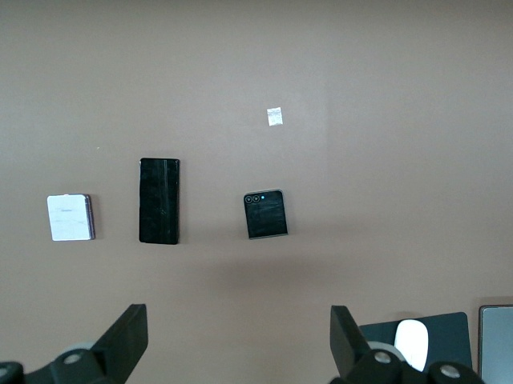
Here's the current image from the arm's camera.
Does reaching the small black phone near <266, 220> mean moving the hand left or right?
right
The slim phone near <159, 184> — how much sideways and how much up or down to line up, in inches?
6.7 inches left / 1.9 inches up
Along the approach axis only, how far from the fingertips to the small black phone near <266, 220>, in inches?
approximately 15.7 inches
Ignoring left-right and up-down, how far ahead of the fingers along the tool axis is the slim phone near <159, 184>, in inches?
approximately 15.6 inches
